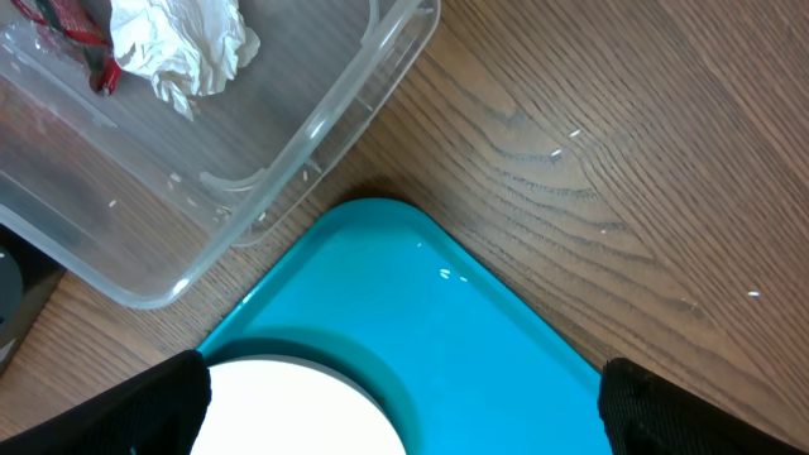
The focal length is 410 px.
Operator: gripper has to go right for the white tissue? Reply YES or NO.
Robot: NO.
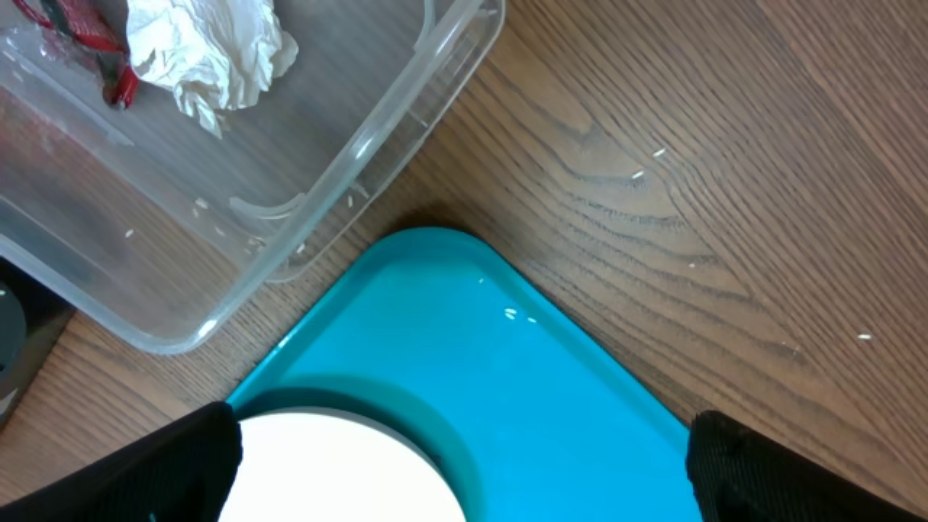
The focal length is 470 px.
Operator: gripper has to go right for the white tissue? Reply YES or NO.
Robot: NO.
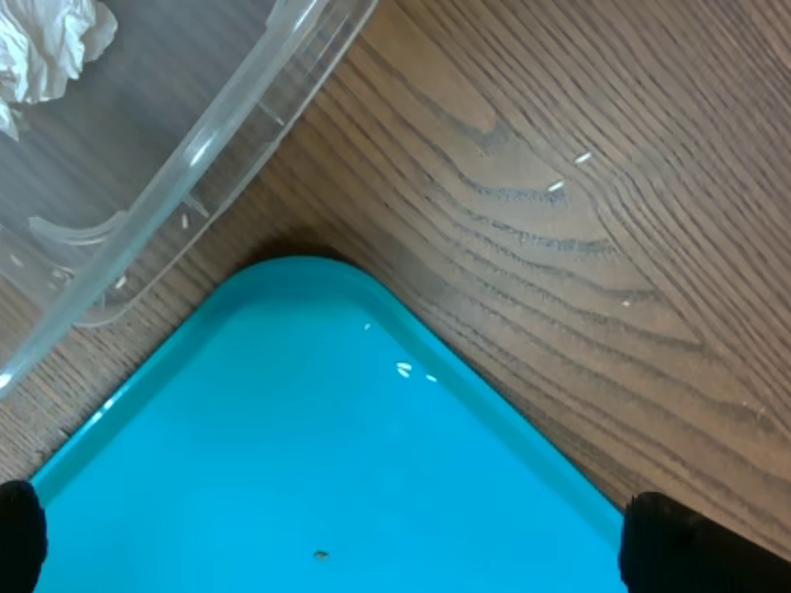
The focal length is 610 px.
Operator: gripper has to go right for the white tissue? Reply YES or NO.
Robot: NO.
